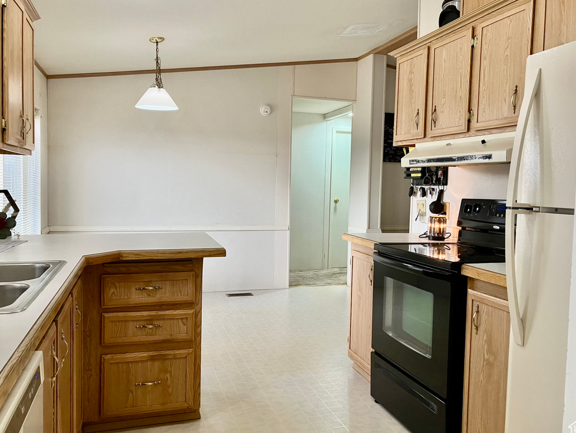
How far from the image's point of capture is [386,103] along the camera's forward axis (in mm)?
5619

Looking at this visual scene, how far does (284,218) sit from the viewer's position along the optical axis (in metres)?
5.69

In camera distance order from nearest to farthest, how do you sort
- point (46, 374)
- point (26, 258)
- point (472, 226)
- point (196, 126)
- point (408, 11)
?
1. point (46, 374)
2. point (26, 258)
3. point (472, 226)
4. point (408, 11)
5. point (196, 126)

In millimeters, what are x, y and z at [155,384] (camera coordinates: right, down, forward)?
(-650, 827, 2437)

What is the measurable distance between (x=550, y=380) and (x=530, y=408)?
0.49 feet

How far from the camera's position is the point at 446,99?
291cm

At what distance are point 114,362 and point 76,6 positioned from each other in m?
2.17

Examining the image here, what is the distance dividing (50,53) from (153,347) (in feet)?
9.56

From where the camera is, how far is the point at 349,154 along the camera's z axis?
724 cm

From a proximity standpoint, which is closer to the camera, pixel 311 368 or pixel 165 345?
pixel 165 345

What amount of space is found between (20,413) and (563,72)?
168 centimetres

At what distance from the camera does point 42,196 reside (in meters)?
4.68

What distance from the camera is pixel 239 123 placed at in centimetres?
549

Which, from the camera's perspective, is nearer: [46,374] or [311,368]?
[46,374]

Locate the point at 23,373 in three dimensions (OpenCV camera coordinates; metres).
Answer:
(-0.55, 0.33, 1.04)

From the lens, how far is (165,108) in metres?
3.58

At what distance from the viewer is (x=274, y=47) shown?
15.4 ft

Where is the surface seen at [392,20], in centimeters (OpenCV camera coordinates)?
(89, -165, 417)

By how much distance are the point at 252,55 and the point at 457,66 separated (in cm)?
266

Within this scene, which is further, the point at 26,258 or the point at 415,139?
the point at 415,139

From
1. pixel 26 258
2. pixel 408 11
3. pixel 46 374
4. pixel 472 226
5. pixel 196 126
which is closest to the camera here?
pixel 46 374

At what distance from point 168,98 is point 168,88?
1.83 meters

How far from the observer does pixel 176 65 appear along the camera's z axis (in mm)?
5042
